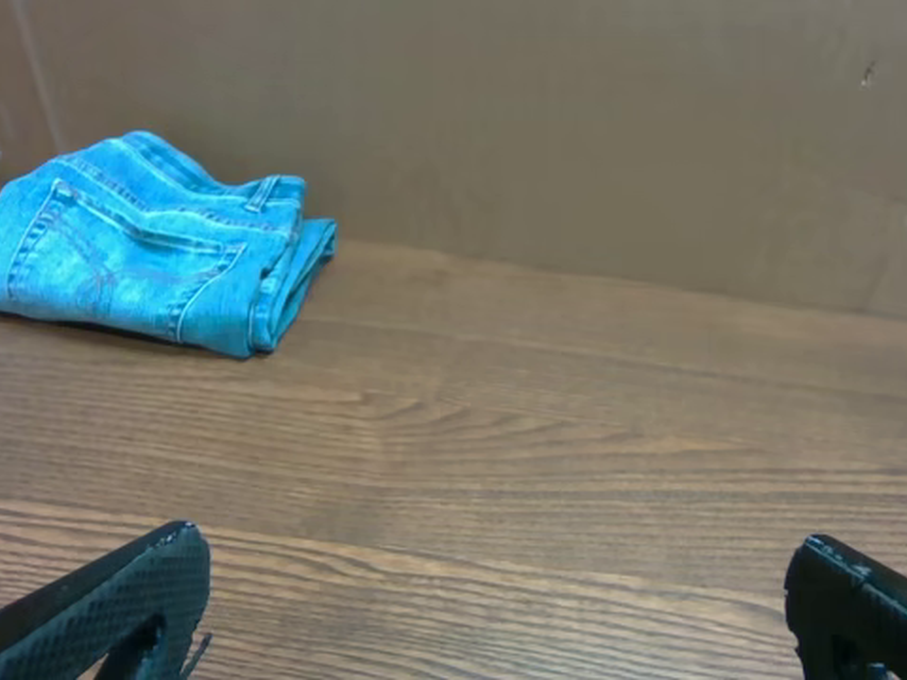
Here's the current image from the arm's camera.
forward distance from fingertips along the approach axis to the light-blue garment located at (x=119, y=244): 35.1 cm.
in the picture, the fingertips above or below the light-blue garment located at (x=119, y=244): Below.
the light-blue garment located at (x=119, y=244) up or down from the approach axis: Down.
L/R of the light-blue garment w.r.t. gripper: Left.
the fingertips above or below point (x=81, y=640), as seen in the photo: Above.
